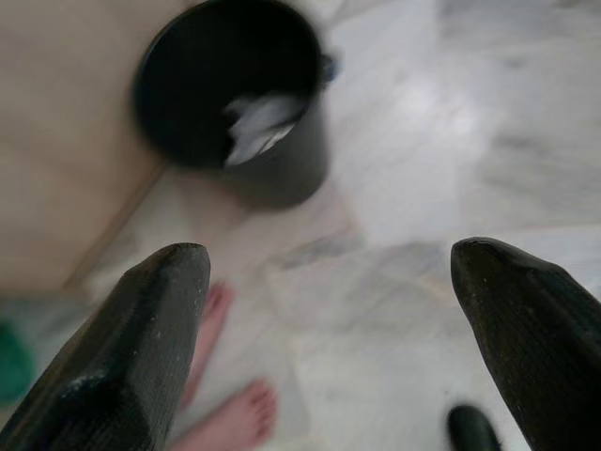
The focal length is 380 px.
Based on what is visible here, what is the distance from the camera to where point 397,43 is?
0.82 m

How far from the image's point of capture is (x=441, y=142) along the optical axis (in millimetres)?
733

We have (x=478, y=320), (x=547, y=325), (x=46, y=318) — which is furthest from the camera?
(x=46, y=318)

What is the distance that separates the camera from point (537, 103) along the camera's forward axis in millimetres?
784

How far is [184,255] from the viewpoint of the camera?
0.09 metres

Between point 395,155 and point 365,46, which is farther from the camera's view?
point 365,46

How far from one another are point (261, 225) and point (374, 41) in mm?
470

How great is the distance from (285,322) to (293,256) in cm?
12.4

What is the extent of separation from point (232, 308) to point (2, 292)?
0.40 meters

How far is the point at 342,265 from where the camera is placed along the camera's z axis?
69.6 centimetres

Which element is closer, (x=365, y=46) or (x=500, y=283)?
(x=500, y=283)

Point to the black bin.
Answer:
(236, 102)

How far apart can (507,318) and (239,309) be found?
686mm

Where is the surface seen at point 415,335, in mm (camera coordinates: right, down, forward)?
(188, 189, 636)

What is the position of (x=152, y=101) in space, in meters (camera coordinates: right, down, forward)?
(-0.229, -0.185, 0.578)

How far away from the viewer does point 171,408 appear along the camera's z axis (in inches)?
2.95

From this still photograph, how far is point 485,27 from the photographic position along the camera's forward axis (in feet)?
2.71

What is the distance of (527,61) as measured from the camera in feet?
2.66
